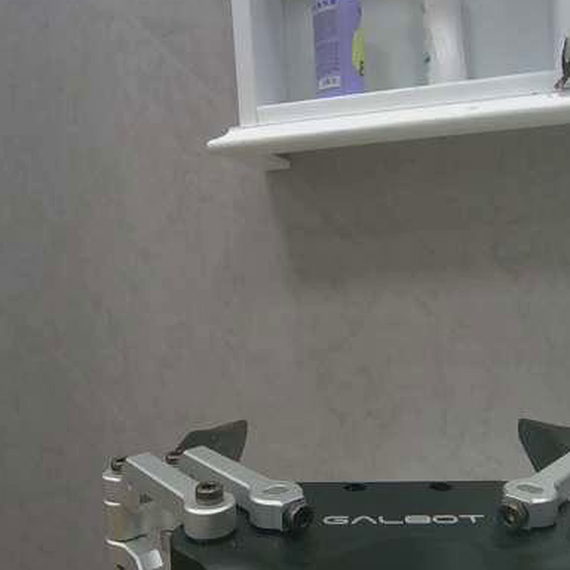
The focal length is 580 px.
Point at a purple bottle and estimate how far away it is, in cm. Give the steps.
Position in the image: (337, 11)
Edge pixels: (313, 30), (359, 28)
Span in pixels = √((359 - 313)² + (30 - 28)²) = 46 px
True span ≈ 4.0 cm
Depth = focal length × true span / span in pixels = 580 × 4.0 / 46 = 50.4 cm
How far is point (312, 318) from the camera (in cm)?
61.7
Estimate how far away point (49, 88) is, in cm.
65.8
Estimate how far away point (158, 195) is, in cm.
64.2
